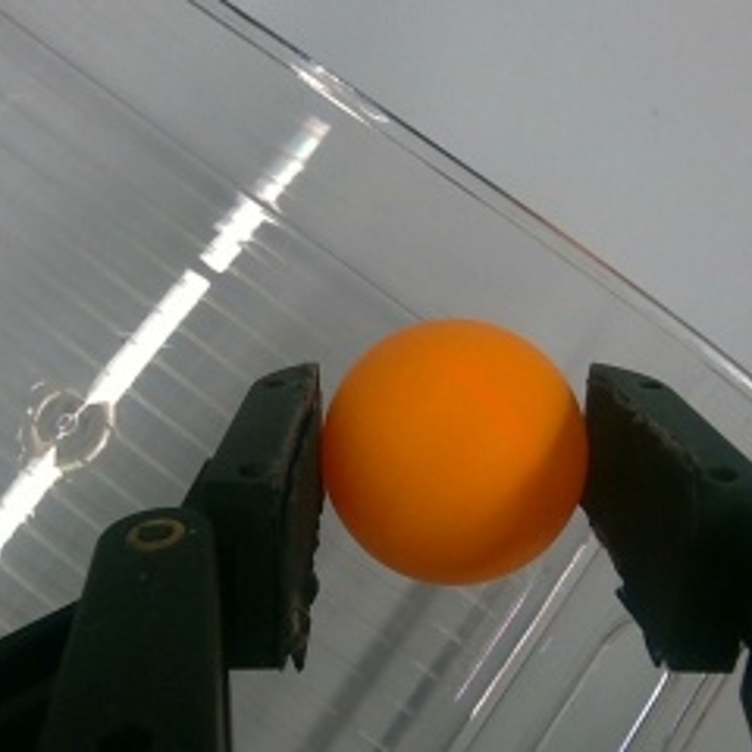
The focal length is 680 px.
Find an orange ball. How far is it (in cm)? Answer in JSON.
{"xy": [452, 440], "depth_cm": 7.8}
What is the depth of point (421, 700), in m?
0.163
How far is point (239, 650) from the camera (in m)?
0.073
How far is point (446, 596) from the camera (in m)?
0.168
